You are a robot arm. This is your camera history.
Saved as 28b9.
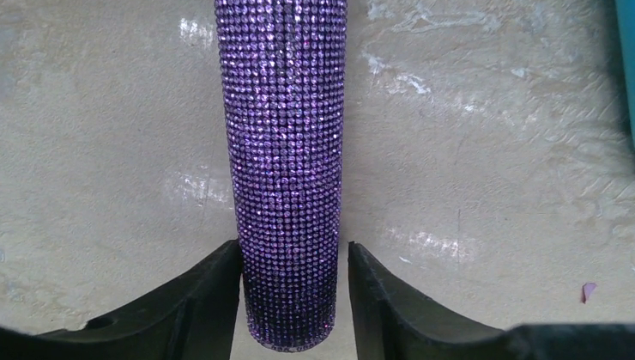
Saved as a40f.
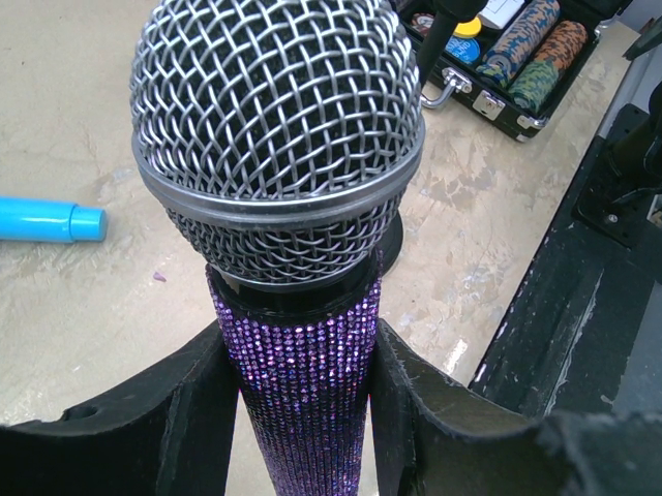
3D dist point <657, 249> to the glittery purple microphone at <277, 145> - 52.2cm
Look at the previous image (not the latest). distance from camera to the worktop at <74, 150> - 14.9cm
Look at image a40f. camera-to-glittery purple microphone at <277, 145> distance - 6.1cm
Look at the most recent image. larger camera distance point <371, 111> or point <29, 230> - point <29, 230>
